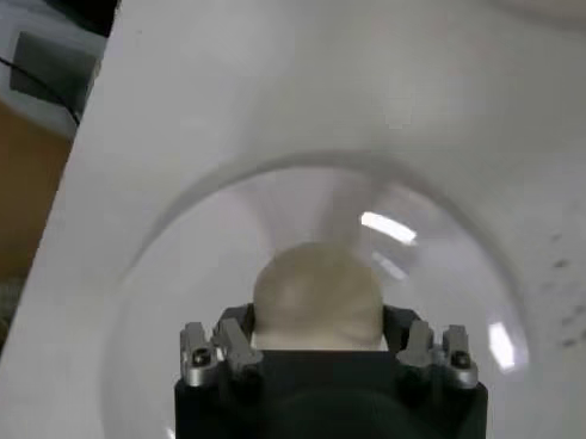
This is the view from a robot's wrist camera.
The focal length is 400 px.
Based on this photo, what's the distance between pixel <420, 109> and pixel <500, 155>? Report lengths in m. Return JSON.
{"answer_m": 0.08}
what is distance of pixel <196, 191> to the camera
Report lengths in m. Return JSON.
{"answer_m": 0.32}
Report the depth value at pixel <167, 198>. Report lengths in m. Return JSON.
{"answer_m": 0.32}
What distance is pixel <466, 94> from the camera at? Report lengths in m. Return JSON.
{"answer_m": 0.32}
Guess how far pixel <122, 391> is from the lens. Report lengths in m. Return JSON.
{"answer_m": 0.30}
Depth check: is pixel <351, 368> in front of pixel <420, 109> from the camera's point of view? Return JSON.
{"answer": true}
Is the camera more than 0.6 m away from pixel <500, 155>? Return JSON.
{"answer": false}
